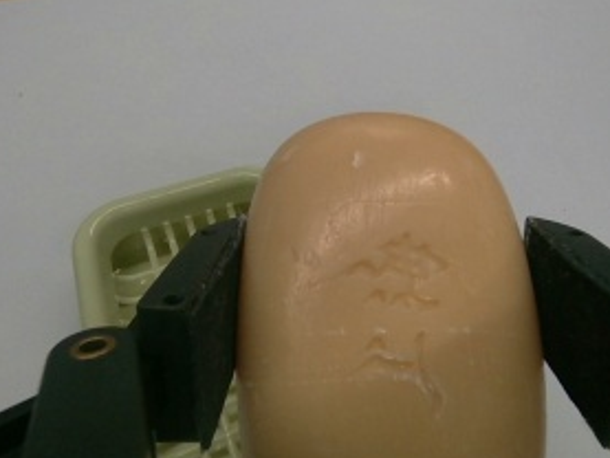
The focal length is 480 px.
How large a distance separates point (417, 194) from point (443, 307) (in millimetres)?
20

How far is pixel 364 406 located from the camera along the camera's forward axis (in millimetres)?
72

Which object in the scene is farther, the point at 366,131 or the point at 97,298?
the point at 97,298

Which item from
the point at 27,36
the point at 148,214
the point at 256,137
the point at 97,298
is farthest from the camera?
the point at 27,36

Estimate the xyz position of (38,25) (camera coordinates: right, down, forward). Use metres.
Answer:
(-0.160, -0.123, 0.295)

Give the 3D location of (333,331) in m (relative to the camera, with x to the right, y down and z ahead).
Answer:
(0.005, 0.016, 0.076)

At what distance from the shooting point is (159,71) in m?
0.277

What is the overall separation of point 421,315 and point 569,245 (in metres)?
0.031

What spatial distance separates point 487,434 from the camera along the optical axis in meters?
0.071

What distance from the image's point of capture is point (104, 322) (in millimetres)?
168

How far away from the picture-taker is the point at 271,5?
1.028 ft

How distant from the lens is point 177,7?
12.15 inches

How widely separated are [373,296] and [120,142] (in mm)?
209

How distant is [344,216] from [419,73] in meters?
0.230

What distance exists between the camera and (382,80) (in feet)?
0.915

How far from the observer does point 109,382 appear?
0.061 meters

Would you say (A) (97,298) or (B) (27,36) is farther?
(B) (27,36)

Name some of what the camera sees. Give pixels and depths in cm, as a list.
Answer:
- pale green slatted soap dish (148, 234): 19.8 cm
